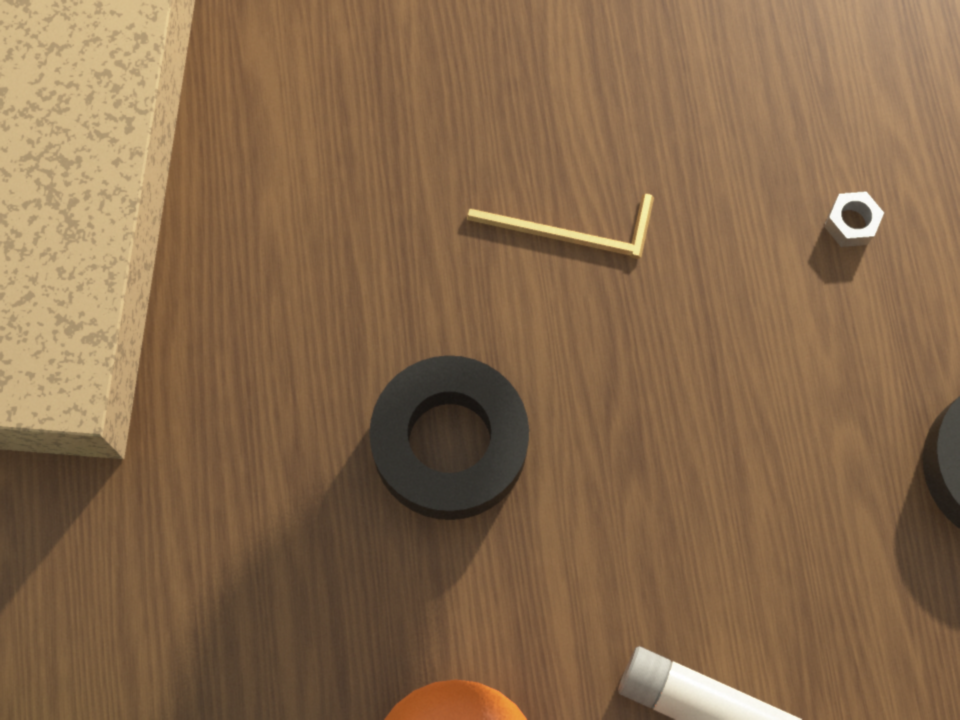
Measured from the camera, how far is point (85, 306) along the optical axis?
55.2 cm

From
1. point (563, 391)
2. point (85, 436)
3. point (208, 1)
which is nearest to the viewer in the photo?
point (85, 436)

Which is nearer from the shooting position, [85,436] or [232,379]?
[85,436]

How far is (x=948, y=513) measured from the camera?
22.30 inches

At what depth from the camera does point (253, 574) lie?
0.561m

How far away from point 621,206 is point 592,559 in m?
0.147

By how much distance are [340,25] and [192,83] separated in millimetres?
68

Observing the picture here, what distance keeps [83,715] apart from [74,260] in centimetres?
17.0

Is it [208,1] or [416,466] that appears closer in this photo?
[416,466]

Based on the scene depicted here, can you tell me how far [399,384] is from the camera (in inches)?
22.21

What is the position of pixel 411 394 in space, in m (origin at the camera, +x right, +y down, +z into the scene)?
(-0.026, 0.013, 0.563)

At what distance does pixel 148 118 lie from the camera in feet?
1.887

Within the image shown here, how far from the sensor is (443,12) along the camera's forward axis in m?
0.633

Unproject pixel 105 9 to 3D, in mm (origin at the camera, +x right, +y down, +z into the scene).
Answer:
(-150, -141, 589)

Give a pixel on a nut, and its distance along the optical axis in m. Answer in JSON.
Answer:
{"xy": [859, 206], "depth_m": 0.603}

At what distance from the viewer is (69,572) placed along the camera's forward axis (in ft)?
1.840

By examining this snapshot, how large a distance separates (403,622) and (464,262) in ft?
0.484

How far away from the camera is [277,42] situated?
2.060ft
